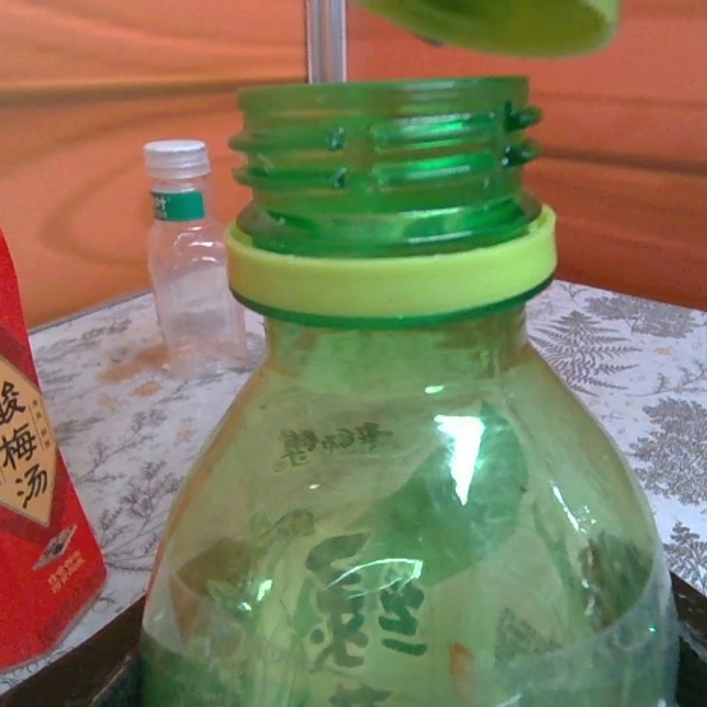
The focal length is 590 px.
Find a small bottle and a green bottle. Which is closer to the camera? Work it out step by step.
Small bottle: pixel (200, 317), depth ~ 42.2 cm
Green bottle: pixel (388, 536), depth ~ 5.3 cm
Compare the depths: 5.3 < 42.2
Closer: green bottle
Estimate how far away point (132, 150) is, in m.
0.588
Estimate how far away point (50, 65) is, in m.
0.504
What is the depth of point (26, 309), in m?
0.542
